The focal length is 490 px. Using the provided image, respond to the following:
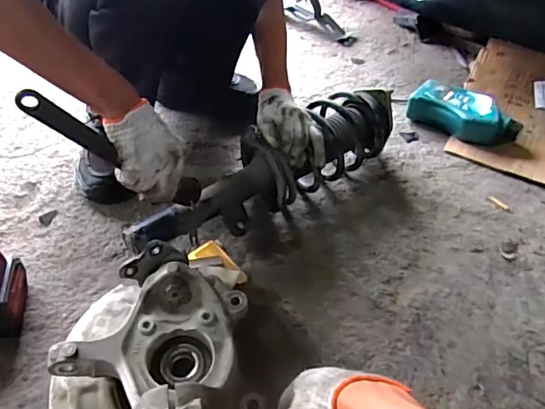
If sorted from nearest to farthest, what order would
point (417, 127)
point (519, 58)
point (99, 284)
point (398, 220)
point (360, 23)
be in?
point (99, 284)
point (398, 220)
point (417, 127)
point (519, 58)
point (360, 23)

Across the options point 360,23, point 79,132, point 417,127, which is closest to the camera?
point 79,132

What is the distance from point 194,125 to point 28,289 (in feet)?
1.60

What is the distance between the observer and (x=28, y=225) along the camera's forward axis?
878mm

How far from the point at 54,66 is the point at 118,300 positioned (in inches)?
12.44

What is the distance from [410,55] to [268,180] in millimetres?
686

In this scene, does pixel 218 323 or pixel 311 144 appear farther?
pixel 311 144

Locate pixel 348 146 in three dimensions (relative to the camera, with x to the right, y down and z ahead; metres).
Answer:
(0.135, -0.104, 0.890)

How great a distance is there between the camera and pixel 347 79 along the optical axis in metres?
1.22

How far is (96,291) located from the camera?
0.79 m

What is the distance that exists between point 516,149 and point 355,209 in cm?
38.8

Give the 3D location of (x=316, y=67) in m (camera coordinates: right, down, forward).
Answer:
(0.111, -0.346, 1.265)

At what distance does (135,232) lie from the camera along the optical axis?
2.381ft

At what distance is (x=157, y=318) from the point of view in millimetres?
630

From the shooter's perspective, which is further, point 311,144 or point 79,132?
point 311,144

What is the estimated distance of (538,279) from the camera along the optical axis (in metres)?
0.82

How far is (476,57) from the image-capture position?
1271 mm

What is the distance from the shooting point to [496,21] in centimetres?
112.4

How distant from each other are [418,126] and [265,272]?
51.9 centimetres

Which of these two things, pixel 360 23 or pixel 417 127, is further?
pixel 360 23

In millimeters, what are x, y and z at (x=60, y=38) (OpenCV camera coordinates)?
(-241, -189, 562)

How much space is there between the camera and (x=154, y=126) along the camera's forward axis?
0.63 meters

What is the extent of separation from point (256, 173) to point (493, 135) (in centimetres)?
52.4
